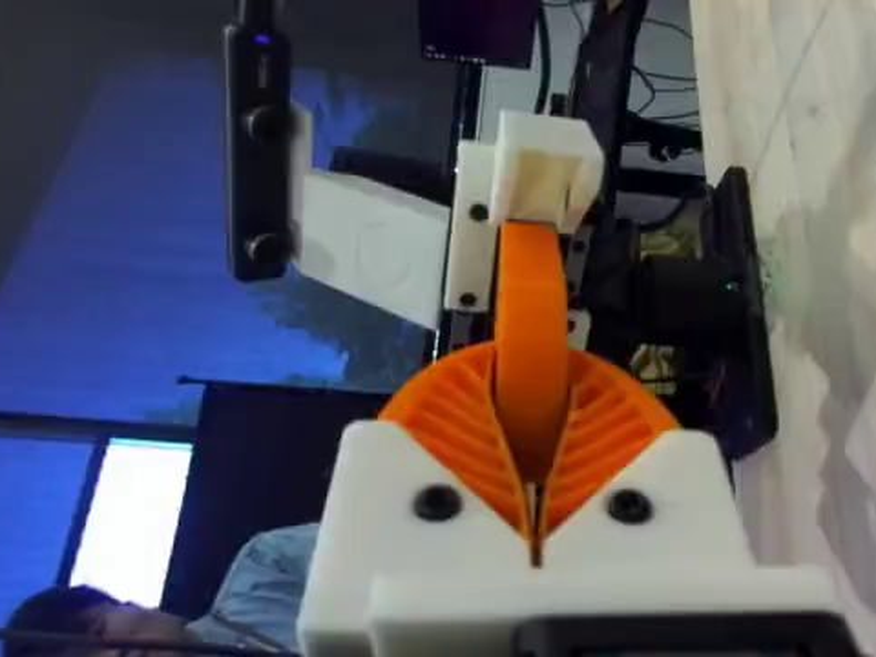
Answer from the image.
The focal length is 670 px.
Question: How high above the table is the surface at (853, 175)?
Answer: Its height is 0.0 cm.

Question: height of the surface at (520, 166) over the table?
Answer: It's 17.2 cm up.

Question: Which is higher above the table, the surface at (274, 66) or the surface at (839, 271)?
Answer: It's the surface at (274, 66).

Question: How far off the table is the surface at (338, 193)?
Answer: It's 25.5 cm up.

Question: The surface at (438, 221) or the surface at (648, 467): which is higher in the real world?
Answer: It's the surface at (438, 221).

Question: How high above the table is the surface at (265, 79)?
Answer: It's 29.1 cm up.

